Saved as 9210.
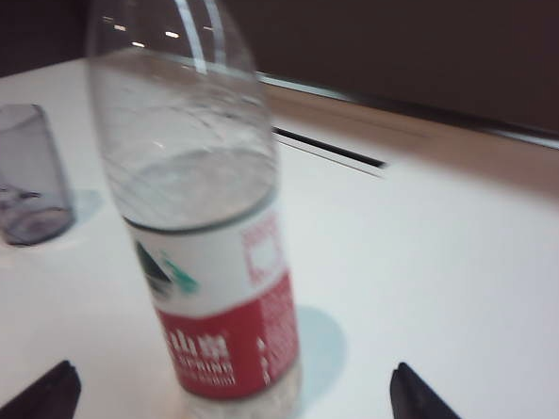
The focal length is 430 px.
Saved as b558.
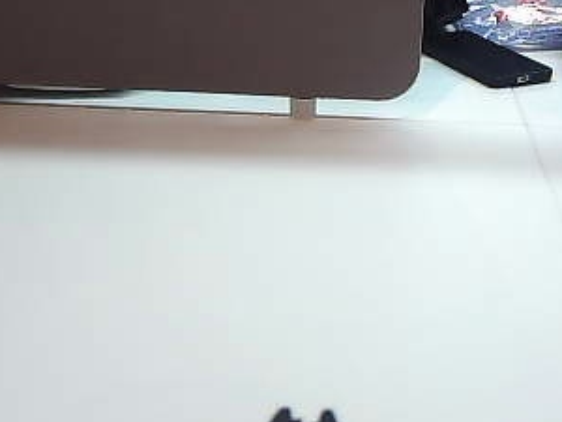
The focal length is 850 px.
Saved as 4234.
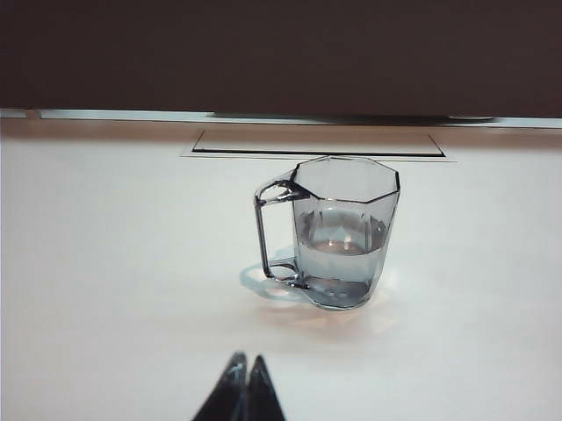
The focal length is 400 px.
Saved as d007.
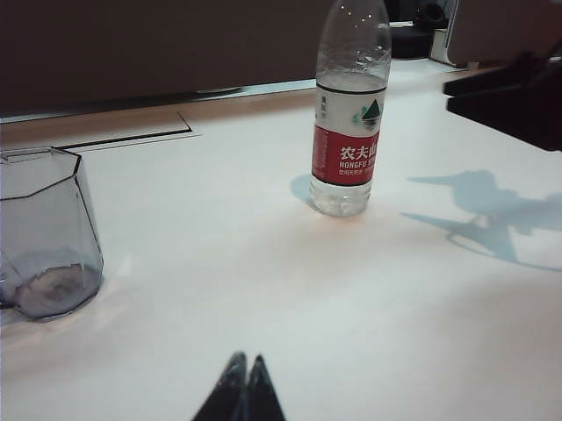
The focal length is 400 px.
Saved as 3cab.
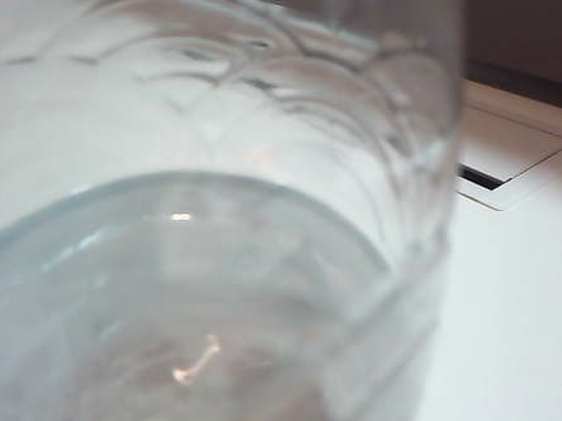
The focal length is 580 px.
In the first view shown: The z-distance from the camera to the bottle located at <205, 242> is 14.7 cm.
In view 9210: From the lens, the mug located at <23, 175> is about 34.4 cm away.
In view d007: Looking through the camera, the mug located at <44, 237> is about 25.2 cm away.
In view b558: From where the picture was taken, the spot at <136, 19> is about 71.0 cm away.
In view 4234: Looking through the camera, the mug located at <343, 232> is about 27.6 cm away.
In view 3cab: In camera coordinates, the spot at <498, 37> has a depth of 43.4 cm.
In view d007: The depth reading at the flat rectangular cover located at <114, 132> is 58.1 cm.
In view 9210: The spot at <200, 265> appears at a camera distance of 15.2 cm.
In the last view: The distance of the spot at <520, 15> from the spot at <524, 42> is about 1.9 cm.
